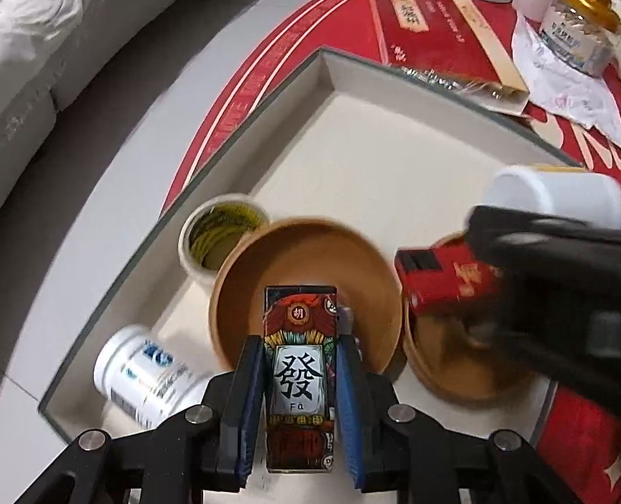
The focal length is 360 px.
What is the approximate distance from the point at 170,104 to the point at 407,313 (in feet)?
3.04

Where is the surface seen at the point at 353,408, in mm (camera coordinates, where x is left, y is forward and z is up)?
(-11, 81, -38)

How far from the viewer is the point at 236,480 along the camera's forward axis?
0.204 ft

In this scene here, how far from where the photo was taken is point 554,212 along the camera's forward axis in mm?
84

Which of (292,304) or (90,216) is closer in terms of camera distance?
(292,304)

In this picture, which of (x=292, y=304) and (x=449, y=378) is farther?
(x=449, y=378)

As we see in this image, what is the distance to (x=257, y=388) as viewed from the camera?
92 mm

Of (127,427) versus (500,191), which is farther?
(127,427)

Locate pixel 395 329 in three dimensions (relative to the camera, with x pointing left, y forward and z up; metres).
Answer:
(-0.037, 0.150, -0.034)

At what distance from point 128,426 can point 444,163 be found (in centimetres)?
24.5

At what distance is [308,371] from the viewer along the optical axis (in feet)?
0.37

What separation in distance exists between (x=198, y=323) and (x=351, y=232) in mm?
90

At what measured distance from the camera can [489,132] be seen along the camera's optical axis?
0.687ft

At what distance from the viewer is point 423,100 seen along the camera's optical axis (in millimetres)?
219

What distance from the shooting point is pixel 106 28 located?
0.67 metres

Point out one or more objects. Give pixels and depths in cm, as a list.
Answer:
- long red box (429, 19): 27.5 cm
- cluttered red table (307, 37): 29.1 cm
- shallow tray (168, 216): 16.6 cm
- wooden bowl (301, 256): 15.1 cm

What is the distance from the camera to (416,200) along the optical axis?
20.6 centimetres

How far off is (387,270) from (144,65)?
44.88 inches
